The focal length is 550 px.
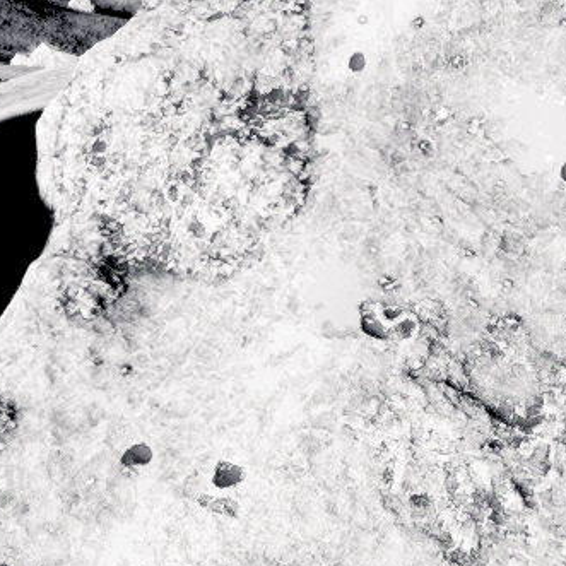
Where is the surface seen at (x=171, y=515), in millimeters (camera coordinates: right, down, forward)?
(-328, 676, 1538)

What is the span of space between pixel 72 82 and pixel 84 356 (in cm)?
153

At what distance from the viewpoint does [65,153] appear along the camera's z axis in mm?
2573

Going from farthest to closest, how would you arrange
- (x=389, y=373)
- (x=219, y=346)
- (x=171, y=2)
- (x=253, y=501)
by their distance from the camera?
(x=171, y=2)
(x=219, y=346)
(x=389, y=373)
(x=253, y=501)

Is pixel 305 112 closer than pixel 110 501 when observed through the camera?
No

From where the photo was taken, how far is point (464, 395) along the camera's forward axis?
5.80ft

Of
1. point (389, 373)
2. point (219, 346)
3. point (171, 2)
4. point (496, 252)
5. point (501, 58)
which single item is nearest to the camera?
point (389, 373)

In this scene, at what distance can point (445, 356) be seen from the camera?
184 centimetres

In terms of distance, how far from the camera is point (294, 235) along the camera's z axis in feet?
6.95

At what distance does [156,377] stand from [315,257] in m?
0.72

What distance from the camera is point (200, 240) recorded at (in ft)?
7.26

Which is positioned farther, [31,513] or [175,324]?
[175,324]

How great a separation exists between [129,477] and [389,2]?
206cm

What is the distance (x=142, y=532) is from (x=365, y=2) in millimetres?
2163

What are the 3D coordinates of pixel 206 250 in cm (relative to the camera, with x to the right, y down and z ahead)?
(-32, -13, 220)

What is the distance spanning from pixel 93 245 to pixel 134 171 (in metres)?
0.38

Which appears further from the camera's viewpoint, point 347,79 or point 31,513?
point 347,79

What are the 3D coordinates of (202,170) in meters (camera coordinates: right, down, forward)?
(-0.35, -0.47, 2.29)

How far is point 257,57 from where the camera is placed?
7.77 feet

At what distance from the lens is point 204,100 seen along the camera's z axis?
233cm

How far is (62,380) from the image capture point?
187 centimetres

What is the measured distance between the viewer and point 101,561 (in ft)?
4.82

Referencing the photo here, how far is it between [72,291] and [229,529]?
3.70 ft
